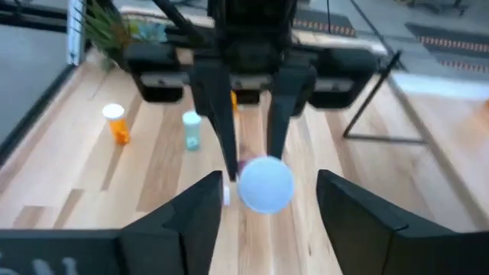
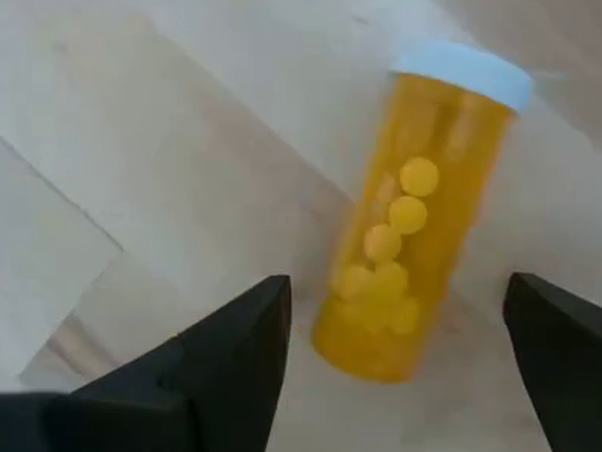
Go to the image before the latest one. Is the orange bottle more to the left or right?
Left.
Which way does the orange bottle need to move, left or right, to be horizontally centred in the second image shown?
Left.
